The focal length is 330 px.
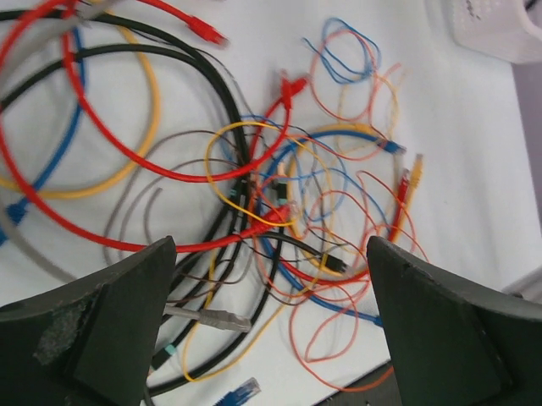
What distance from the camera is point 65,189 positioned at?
24.6 centimetres

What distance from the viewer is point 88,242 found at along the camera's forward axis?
250 mm

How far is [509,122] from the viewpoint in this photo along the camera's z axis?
1.905 feet

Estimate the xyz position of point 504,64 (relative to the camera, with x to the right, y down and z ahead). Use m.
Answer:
(0.412, -0.252, 0.585)

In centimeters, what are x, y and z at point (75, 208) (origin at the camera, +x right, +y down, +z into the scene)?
(-14.9, 0.2, 24.7)

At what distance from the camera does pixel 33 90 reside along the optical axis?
24.0 cm

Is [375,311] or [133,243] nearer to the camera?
[133,243]

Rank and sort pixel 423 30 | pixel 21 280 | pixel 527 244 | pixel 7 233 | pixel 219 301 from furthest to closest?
pixel 527 244, pixel 423 30, pixel 219 301, pixel 21 280, pixel 7 233

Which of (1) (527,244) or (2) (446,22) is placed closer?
(2) (446,22)

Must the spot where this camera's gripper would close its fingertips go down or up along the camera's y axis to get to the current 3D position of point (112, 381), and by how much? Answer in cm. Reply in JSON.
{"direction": "down", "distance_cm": 3.1}

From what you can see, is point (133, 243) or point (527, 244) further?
point (527, 244)

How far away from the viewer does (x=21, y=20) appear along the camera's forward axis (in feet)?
0.706

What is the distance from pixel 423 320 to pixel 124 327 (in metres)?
0.088

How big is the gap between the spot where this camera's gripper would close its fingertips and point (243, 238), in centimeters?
13.0

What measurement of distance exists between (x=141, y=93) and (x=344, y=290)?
0.274m

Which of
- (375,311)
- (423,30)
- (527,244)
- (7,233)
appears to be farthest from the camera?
(527,244)

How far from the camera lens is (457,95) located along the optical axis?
0.507 meters

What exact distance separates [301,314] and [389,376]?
0.153 m

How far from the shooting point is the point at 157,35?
0.905 ft

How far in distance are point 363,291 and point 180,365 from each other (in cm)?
21.2

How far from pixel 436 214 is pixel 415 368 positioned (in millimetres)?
405

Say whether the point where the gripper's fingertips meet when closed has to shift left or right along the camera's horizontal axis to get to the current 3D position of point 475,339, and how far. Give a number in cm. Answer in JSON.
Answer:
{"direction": "right", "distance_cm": 4.5}

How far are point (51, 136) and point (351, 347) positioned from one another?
352 mm

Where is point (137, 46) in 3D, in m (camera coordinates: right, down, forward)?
(-0.106, -0.123, 0.254)

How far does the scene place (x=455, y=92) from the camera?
1.657 feet

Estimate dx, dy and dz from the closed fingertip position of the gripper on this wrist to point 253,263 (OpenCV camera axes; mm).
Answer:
(-17, 37, 165)

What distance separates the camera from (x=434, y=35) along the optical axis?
19.24 inches
